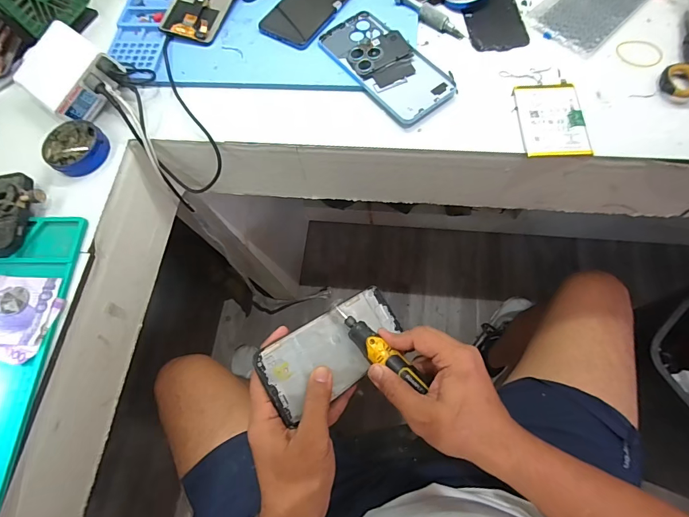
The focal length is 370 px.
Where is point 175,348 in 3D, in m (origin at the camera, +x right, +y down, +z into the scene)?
(-0.515, 0.273, 1.151)

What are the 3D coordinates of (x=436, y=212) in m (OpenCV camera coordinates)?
(0.278, -0.139, 1.092)

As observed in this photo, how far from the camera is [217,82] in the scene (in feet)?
1.433

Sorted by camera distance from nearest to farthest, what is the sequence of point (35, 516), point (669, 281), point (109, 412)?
point (35, 516) → point (109, 412) → point (669, 281)

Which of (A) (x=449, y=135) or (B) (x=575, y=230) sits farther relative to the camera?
(B) (x=575, y=230)

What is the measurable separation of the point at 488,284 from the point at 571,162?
78.2cm

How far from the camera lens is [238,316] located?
112.7 cm

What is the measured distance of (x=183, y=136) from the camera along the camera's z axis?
1.390 feet

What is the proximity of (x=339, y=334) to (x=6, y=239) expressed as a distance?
1.110 ft

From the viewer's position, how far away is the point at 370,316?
1.333 ft

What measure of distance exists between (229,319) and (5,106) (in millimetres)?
761

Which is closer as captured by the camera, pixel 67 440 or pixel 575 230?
pixel 67 440

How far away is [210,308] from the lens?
3.931 feet

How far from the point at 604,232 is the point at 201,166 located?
1172 mm

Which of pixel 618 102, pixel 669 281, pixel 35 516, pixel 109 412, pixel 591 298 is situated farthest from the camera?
pixel 669 281

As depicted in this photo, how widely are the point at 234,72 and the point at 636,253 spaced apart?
123.3cm

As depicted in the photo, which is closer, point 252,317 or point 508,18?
point 508,18

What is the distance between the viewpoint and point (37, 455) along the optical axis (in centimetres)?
33.9

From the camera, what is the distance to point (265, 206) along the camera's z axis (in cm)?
81.4

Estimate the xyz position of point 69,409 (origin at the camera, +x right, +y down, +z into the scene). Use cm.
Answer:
(-26.5, 14.5, 36.9)

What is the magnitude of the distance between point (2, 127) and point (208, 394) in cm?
42.2

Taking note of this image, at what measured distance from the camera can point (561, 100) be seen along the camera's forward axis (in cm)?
38.3

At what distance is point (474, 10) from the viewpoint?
445 mm
